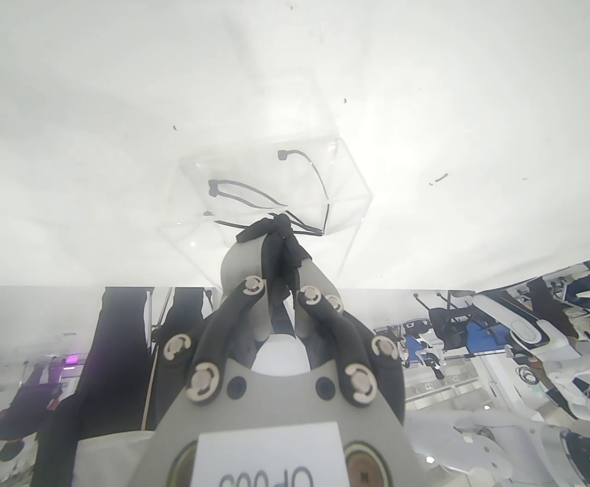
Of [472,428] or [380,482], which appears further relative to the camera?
[472,428]

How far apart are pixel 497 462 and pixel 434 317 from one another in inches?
130.84

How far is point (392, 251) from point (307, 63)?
213mm

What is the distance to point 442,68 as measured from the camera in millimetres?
89

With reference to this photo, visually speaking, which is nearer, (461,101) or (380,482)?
(380,482)

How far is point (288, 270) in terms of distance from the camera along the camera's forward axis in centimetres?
11.7

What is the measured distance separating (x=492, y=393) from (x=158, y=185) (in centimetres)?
706.2

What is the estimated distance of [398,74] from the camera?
0.088 m

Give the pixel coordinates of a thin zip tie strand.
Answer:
(308,229)

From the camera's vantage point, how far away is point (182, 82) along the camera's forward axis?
8.1 cm

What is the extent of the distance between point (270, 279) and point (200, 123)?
0.082m

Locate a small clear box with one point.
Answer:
(352, 234)

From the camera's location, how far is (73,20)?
0.209 feet

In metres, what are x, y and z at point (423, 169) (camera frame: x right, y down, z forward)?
(0.093, -0.049, 0.137)

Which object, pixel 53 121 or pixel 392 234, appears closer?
pixel 53 121

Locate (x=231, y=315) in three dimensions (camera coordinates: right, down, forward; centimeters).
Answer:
(-2.0, 2.9, 8.1)

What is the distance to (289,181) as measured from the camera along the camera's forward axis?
0.428 ft

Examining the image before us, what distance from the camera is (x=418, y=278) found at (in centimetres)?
33.9

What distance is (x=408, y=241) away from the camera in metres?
0.224
